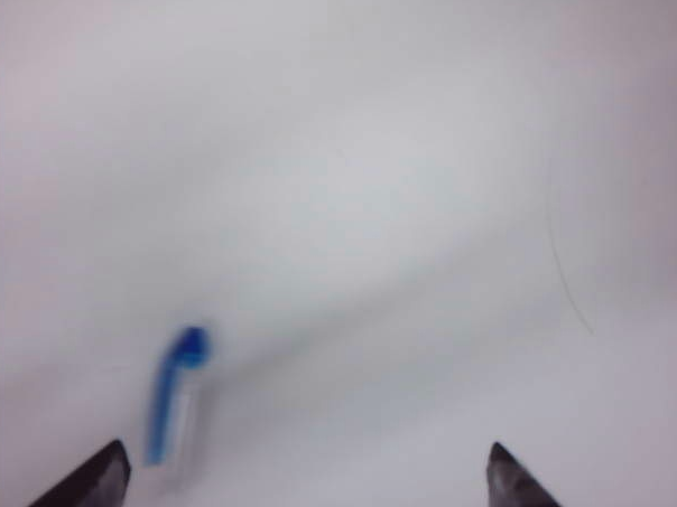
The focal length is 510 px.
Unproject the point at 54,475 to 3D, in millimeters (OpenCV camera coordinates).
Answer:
(-104, 82, 190)

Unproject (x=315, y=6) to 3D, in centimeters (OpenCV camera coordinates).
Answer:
(-0.8, -8.6, 17.8)

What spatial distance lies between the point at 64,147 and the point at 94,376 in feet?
0.27

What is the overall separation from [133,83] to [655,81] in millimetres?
198

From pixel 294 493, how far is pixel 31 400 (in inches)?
4.07

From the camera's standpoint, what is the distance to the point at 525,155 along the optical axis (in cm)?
19.9

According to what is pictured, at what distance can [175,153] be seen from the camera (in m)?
0.18

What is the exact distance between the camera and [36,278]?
17.9 centimetres

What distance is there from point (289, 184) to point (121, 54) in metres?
0.07

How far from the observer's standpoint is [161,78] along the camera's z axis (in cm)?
17.4

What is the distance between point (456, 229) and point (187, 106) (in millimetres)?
109

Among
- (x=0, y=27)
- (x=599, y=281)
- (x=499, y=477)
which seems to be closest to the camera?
(x=499, y=477)

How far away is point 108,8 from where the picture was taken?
0.17 meters

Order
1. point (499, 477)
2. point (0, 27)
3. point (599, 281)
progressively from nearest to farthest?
point (499, 477)
point (0, 27)
point (599, 281)

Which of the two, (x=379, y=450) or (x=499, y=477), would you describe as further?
(x=379, y=450)

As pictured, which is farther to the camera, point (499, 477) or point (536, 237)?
point (536, 237)

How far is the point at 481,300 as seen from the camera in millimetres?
205

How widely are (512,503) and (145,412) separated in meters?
0.15

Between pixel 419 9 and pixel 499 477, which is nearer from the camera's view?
pixel 499 477

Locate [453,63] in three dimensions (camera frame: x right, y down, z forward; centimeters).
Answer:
(4.3, -7.1, 18.9)

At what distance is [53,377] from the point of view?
0.18 m

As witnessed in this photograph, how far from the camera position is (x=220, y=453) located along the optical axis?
0.651ft

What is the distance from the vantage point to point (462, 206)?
0.651 feet
